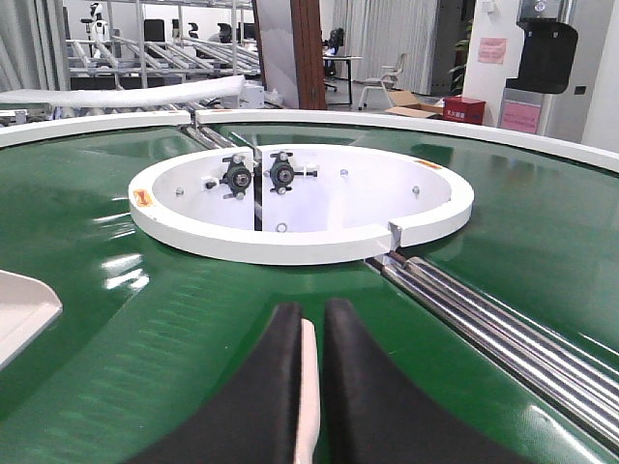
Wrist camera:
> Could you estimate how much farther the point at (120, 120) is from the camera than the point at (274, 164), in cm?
25.6
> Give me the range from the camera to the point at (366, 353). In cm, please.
8.9
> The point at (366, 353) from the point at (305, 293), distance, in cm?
52.0
